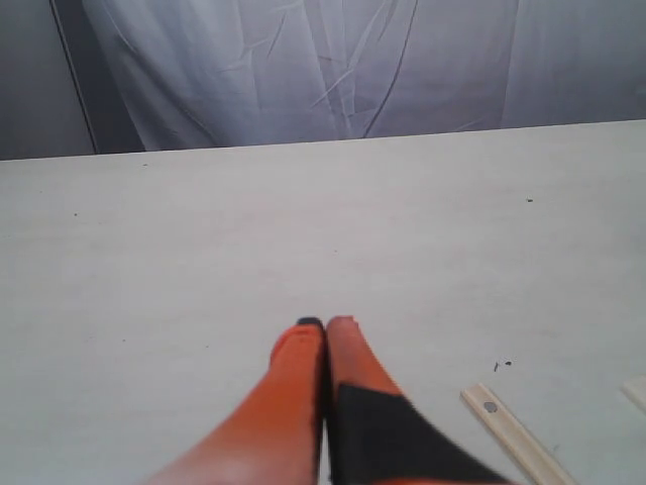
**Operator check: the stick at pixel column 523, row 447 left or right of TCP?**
right

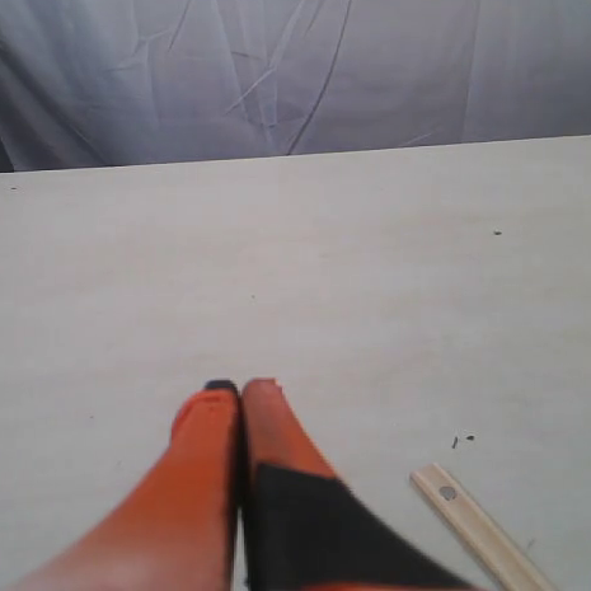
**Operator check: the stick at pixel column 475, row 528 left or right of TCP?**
right

